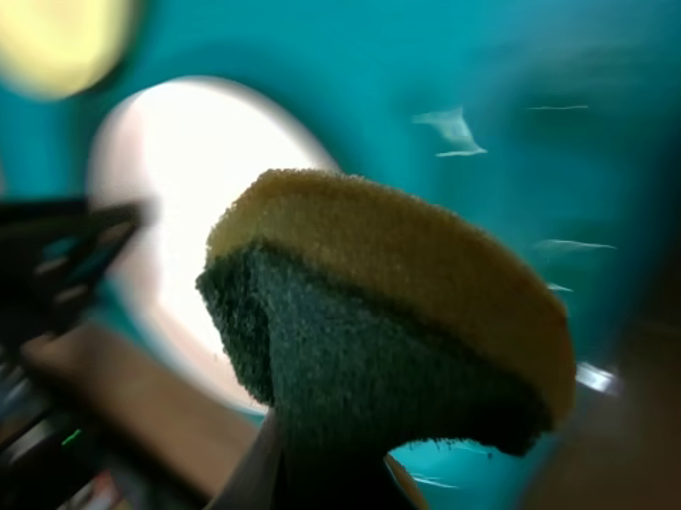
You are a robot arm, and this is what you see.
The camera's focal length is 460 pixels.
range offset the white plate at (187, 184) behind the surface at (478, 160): 8cm
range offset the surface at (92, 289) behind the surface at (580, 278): 10cm
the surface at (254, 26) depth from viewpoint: 19cm
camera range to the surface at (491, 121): 16cm
